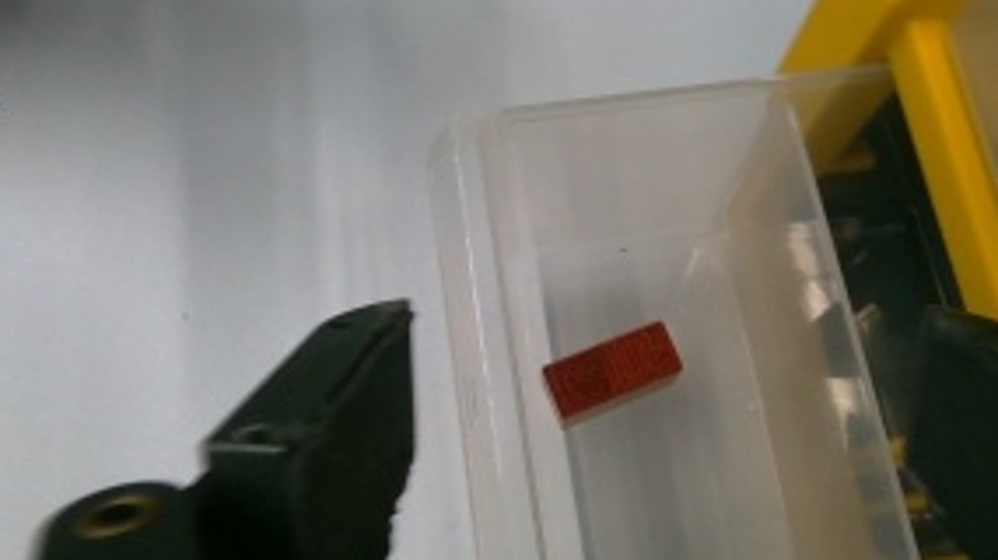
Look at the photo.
Measured along its longest side, the small red rectangular block is about 0.036 m.
The width of the small red rectangular block is 0.015 m.
